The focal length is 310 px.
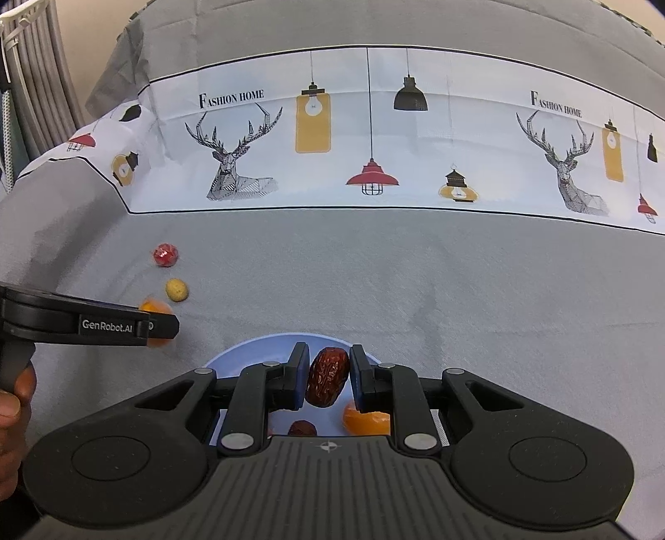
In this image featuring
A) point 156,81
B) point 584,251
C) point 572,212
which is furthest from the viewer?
point 156,81

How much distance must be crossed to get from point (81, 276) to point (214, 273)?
234mm

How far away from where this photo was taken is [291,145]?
1.624 ft

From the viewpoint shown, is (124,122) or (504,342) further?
(124,122)

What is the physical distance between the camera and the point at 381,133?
471 millimetres

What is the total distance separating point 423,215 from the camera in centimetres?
41.1

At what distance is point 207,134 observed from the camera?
514mm

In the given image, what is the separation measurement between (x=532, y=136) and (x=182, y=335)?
2.038 feet

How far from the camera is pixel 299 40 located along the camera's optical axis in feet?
1.388

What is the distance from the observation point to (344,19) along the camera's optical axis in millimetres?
395

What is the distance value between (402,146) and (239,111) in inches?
11.84

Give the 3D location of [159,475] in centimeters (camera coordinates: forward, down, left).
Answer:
(4.2, 3.6, 3.1)

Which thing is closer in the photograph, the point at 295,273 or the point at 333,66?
the point at 295,273

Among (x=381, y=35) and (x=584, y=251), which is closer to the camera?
(x=584, y=251)

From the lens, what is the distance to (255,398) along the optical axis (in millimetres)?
77

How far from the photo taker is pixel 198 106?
0.485 meters

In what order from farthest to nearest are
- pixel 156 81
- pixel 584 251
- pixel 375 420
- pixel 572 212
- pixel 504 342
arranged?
1. pixel 156 81
2. pixel 572 212
3. pixel 584 251
4. pixel 504 342
5. pixel 375 420

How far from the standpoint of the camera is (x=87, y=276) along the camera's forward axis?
36.5cm

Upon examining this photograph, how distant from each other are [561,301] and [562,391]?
0.119 meters

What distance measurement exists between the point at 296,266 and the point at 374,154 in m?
0.246

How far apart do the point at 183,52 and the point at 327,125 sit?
33.0 cm

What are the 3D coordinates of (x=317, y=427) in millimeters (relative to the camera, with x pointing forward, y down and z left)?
(230, 119, 11)

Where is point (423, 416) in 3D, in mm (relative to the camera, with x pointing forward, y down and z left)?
(68, 33, -22)
